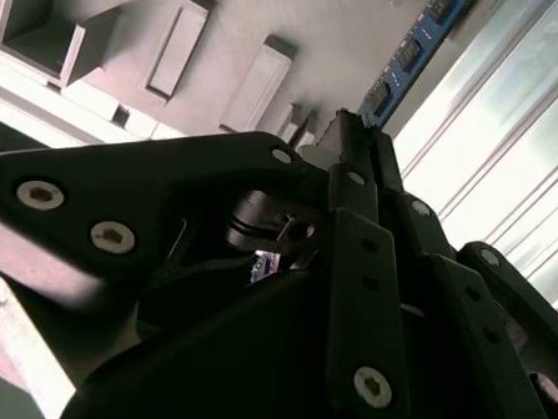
In this photo, of the point at (x=483, y=344) and the point at (x=469, y=157), the one closer to the camera is the point at (x=483, y=344).
Of the point at (x=498, y=207) and the point at (x=159, y=156), the one with the larger depth is the point at (x=498, y=207).
The image puts the point at (x=456, y=137) at a depth of 279 millimeters.
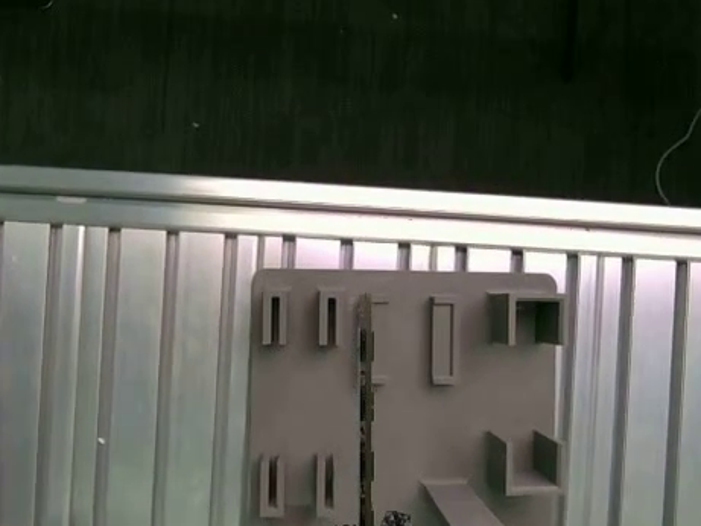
Of the grey tray at (x=300, y=414) and the point at (x=426, y=95), the one with the larger depth is the point at (x=426, y=95).
The image puts the bench at (x=117, y=430) at a depth of 395 millimeters.
